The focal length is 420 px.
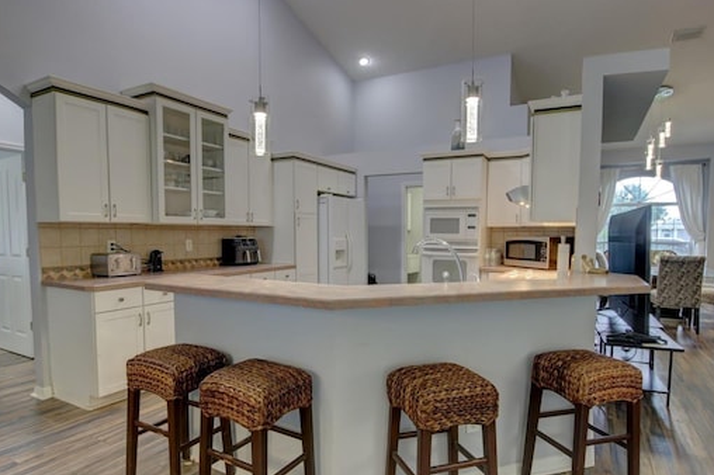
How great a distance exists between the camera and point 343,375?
179 cm

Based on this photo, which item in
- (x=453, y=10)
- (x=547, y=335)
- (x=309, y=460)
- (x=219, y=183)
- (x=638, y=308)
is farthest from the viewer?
(x=453, y=10)

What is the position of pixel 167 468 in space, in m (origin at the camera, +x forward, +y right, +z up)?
(2.17, -1.01, -1.24)

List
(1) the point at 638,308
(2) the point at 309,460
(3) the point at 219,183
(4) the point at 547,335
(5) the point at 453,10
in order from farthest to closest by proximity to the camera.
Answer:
1. (5) the point at 453,10
2. (3) the point at 219,183
3. (1) the point at 638,308
4. (4) the point at 547,335
5. (2) the point at 309,460

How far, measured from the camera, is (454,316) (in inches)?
77.4

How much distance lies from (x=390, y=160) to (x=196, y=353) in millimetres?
4582

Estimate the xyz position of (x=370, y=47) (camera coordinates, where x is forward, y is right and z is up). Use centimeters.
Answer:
(624, 18, 273)

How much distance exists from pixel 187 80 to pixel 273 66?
1433 mm

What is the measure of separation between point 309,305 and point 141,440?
1711 millimetres

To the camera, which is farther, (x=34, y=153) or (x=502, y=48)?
(x=502, y=48)

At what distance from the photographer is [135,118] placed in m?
3.46

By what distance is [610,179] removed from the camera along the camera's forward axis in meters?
8.27

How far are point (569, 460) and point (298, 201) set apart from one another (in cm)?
375

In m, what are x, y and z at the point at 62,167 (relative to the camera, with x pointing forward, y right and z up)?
(2.96, -2.08, 0.49)

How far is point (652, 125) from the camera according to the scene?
7.04 metres

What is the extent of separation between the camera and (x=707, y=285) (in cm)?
625

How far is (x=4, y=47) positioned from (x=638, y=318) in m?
4.81

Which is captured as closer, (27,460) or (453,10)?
(27,460)

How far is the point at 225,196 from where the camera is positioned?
14.2ft

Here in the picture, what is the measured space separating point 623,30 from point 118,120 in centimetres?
533

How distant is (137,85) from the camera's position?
12.5 feet

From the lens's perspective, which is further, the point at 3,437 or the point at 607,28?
the point at 607,28

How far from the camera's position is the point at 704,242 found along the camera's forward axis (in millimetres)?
7637
